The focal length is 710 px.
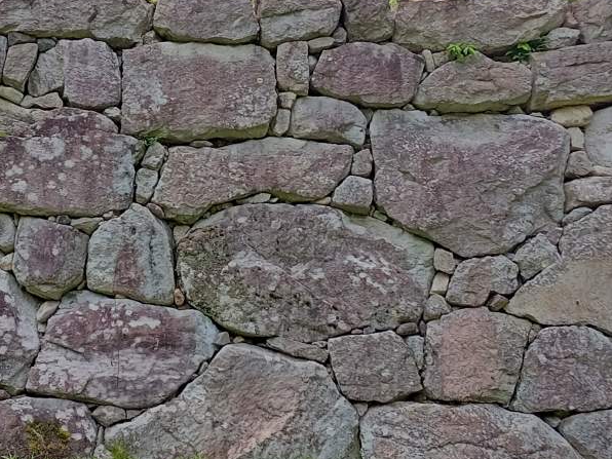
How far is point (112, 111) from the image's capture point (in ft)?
12.2

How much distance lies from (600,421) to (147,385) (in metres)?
2.29

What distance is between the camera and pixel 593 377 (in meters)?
3.79

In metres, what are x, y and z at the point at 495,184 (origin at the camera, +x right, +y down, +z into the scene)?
(0.98, -0.24, 3.85)

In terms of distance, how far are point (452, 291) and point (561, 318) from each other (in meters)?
0.55

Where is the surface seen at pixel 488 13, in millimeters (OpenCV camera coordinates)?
(963, -1155, 3938)

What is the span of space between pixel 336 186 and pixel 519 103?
1080mm

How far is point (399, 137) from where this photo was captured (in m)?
3.88

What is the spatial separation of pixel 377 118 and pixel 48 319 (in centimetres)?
205

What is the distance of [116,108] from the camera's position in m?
3.73

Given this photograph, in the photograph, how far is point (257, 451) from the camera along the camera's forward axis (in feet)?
11.8

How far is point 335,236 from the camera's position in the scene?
12.4 feet

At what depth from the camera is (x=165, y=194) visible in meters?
3.70

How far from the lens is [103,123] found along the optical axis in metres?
3.67

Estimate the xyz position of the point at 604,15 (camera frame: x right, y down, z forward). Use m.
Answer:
(1.56, -1.13, 3.96)

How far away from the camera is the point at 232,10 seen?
149 inches

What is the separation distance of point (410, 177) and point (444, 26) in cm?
83

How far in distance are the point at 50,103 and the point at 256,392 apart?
1.87 metres
